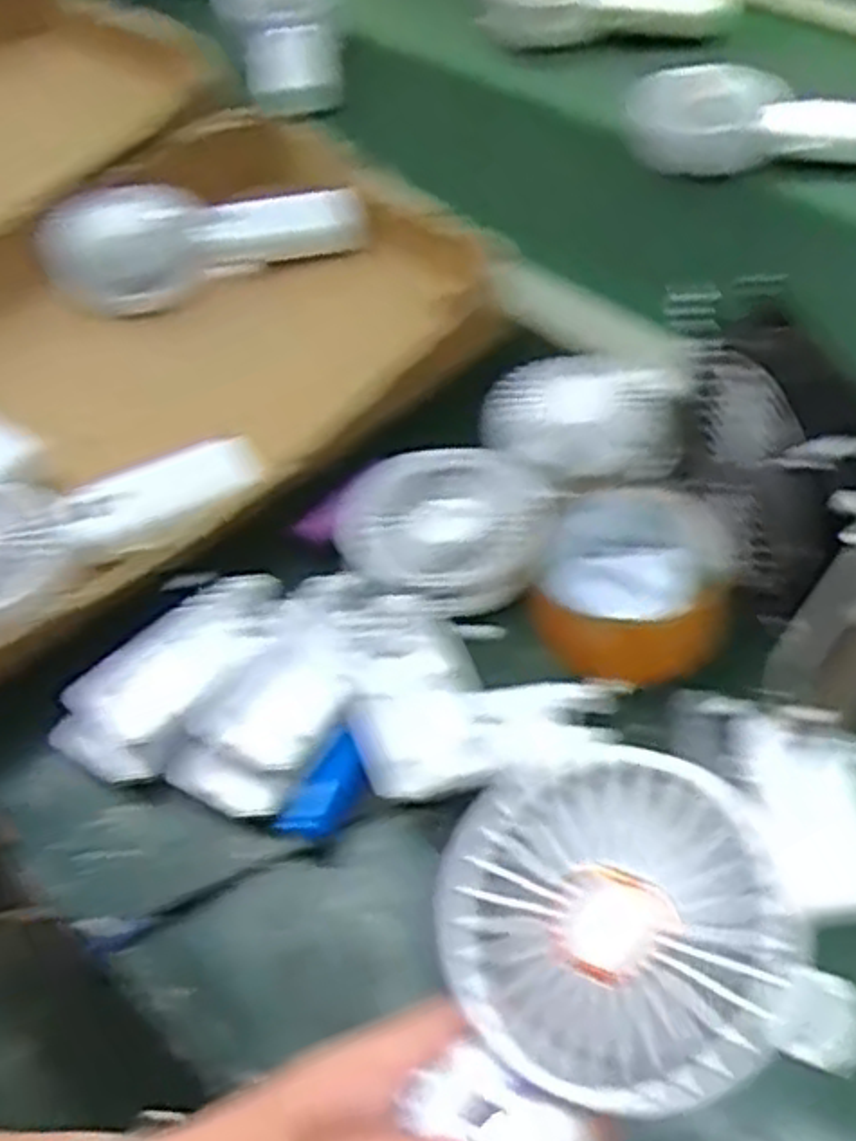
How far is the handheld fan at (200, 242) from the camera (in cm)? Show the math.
Endpoints: (41, 265), (365, 217)
Actual size ≈ 21.3 cm
Apparent size = √((365 − 41)² + (265 − 217)²) = 328 px
Focal length ≈ 1060 px
Distance = focal length × actual size / apparent size = 1060 × 21.3 / 328 = 68.8 cm
